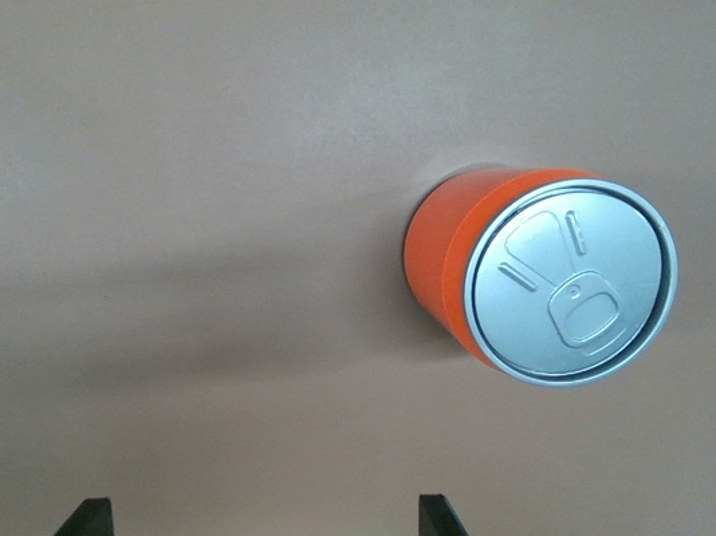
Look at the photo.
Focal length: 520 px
Q: would the can be more than 9.5 centimetres across
Return a boolean.
A: True
Q: Check the length of the can. [centimeters]
A: 24.5
